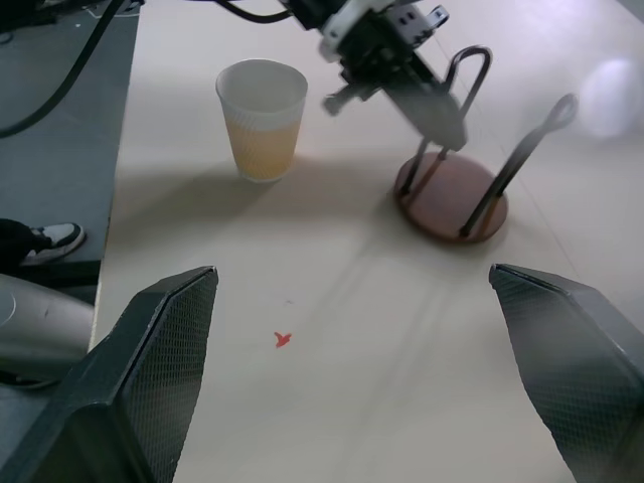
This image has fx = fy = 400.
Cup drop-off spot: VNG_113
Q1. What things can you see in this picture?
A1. There is a paper cup, a round brown base with dark curved prongs, a small red mark, a blurry dark mechanical device with a cable, two dark gripper fingers, a pale table, and a shoe near the grey floor.

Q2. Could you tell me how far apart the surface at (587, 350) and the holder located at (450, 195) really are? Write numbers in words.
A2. thirty-two centimetres

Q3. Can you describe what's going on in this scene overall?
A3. A gripper with two dark, textured fingers looks down over a pale tabletop. A paper cup and a round brown base with upright prongs sit on the table, with another dark, blurry device reaching in near them. Off to the left, part of a grey floor and someone's shoe can be seen.

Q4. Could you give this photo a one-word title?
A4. Tabletop

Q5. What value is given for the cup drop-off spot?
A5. The cup drop-off spot is given as VNG_113.

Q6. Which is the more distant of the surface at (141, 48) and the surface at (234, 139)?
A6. the surface at (141, 48)

